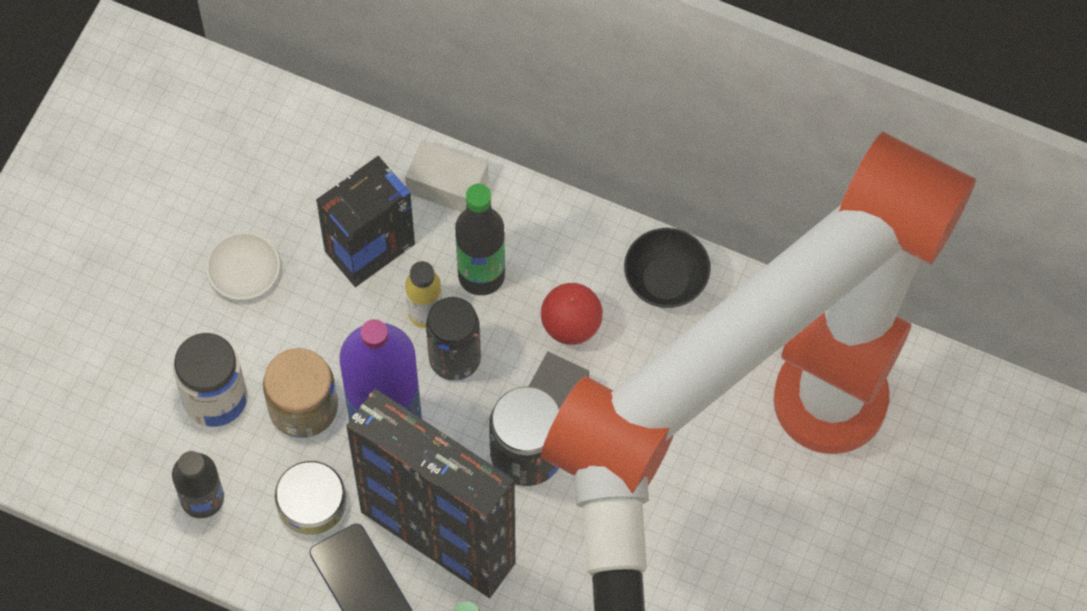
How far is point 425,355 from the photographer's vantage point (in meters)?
3.490

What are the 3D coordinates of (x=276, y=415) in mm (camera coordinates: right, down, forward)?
(-321, 132, 3396)

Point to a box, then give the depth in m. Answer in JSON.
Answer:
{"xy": [366, 221], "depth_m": 3.390}

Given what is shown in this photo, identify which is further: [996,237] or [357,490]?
[996,237]

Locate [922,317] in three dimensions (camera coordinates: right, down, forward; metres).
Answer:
(0.536, 0.017, 3.997)

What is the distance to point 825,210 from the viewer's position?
12.567ft

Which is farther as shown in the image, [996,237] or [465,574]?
[996,237]

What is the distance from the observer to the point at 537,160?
408.3 cm

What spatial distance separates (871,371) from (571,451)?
1.199 feet

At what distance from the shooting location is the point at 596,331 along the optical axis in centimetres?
346.7

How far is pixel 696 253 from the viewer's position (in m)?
3.521

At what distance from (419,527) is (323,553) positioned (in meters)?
0.149

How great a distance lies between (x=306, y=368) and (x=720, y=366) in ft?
1.787

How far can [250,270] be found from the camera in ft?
11.582

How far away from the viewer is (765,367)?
3.486 metres

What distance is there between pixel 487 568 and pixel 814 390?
448 millimetres

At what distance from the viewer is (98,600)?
4.065 metres
